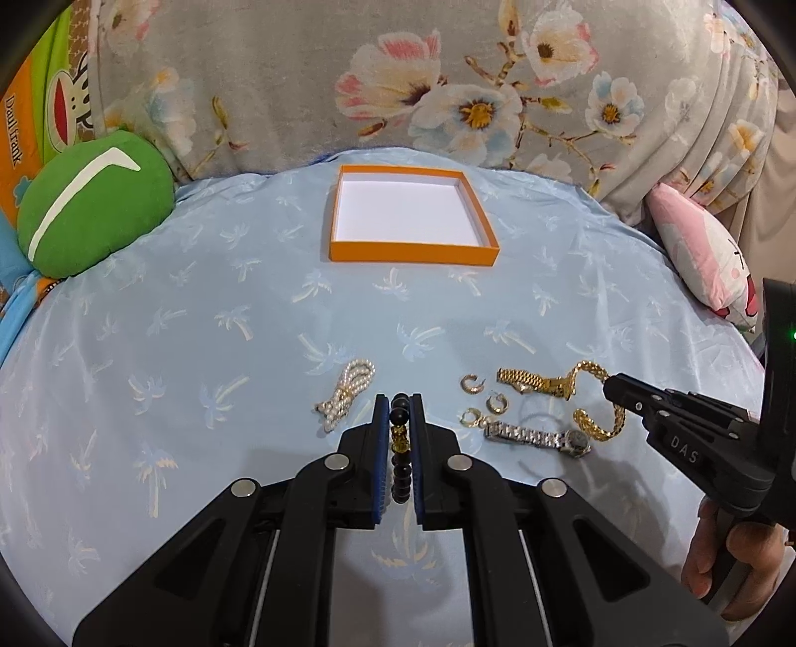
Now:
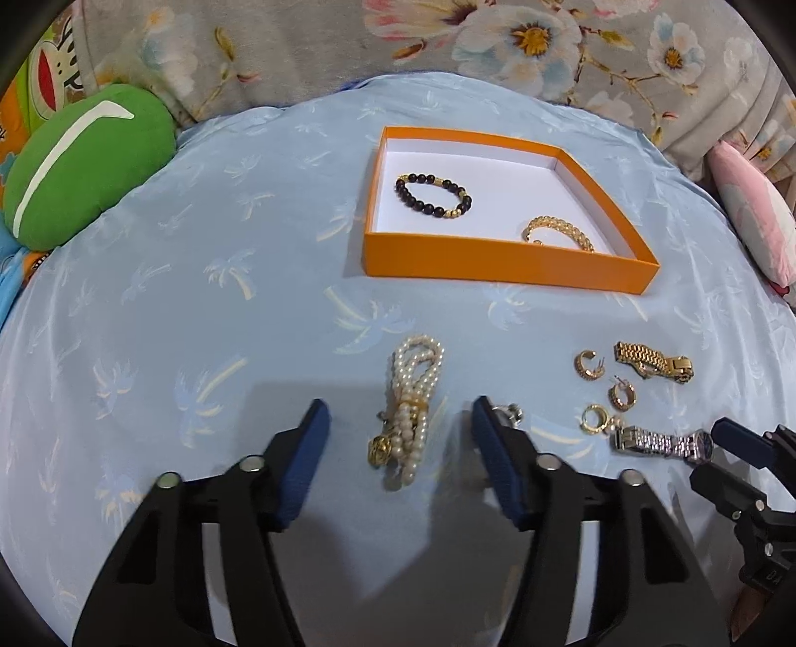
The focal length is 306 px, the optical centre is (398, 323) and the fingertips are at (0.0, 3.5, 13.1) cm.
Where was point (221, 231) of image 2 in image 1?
[223, 289]
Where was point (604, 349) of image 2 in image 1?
[487, 373]
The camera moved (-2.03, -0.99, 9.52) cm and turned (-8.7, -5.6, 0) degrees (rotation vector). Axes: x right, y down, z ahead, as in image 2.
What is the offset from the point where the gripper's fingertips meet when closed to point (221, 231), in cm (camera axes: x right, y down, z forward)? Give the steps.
In image 1: (223, 289)
Lens distortion: noticeable, but triangulation still works here
Corrected for the turn = (223, 289) rotated by (8.7, 5.6, 0) degrees = (257, 244)
Disparity in x = 257 - 221 = 36 px
Pixels from centre = 257 - 398 = -141 px
Depth = (focal length · move right - pixels from centre · move ahead) / disparity = (306 · (-2.03) - (-141) · 9.52) / 36 = (-621.18 - (-1342.32)) / 36 = 721.14 / 36 = 20.0 cm
Right of the camera ≈ -13.6 cm
Down from the camera ≈ -7.0 cm
From the fingertips = (right, down, depth) - fingertips = (-13.6, -7.0, 20.0) - (0.0, 3.5, 13.1) = (-13.6, -10.5, 6.9) cm
Between the fingers? no
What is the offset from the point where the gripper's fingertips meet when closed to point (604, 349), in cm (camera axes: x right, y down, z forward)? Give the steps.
In image 1: (487, 373)
Lens distortion: too large to triangulate
Depth ≈ 14.9 cm
Right of the camera ≈ 12.0 cm
Down from the camera ≈ 1.5 cm
From the fingertips = (right, down, depth) - fingertips = (12.0, 1.5, 14.9) - (0.0, 3.5, 13.1) = (12.0, -2.0, 1.8) cm
Between the fingers? no
